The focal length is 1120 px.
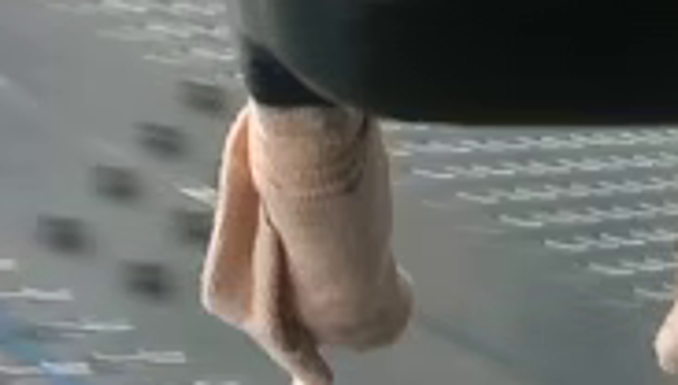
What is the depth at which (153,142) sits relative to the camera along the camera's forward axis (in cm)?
42.8

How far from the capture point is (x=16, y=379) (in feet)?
1.133

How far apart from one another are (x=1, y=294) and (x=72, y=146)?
0.071 metres

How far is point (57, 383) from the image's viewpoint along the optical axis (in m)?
0.347

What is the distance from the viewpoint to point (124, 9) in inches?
18.86

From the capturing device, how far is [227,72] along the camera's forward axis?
467mm

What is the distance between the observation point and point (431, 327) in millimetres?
396

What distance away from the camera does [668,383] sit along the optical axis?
404 millimetres

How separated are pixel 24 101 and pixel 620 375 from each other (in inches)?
9.40

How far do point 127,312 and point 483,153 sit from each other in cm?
17.2

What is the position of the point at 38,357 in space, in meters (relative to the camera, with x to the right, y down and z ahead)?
(-0.090, 0.050, 0.353)

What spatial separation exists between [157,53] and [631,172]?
20.7 cm

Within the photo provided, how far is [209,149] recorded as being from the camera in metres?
0.432

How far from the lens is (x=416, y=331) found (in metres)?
0.394

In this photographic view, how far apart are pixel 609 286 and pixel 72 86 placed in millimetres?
218

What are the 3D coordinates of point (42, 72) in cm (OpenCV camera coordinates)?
(-10.9, -4.5, 44.0)

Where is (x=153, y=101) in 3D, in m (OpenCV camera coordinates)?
(-0.070, -0.034, 0.444)
